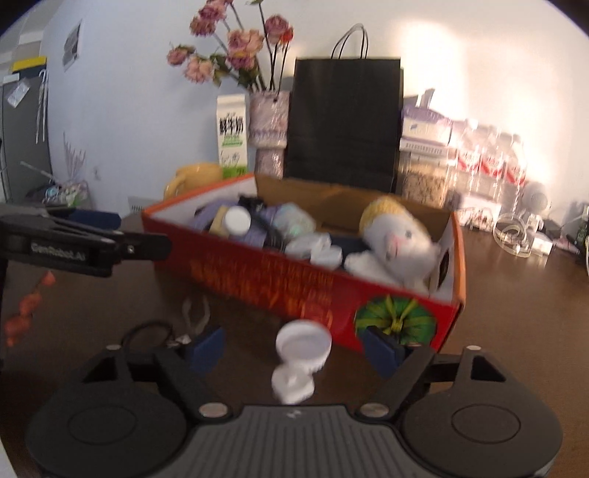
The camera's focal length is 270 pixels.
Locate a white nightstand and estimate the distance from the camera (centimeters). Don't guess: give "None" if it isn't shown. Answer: None
Tell me the distance from the viewpoint to the box at (294, 287). Tell me briefly. Don't guess: give "None" if it isn't shown. Answer: 20.3 cm from the camera.
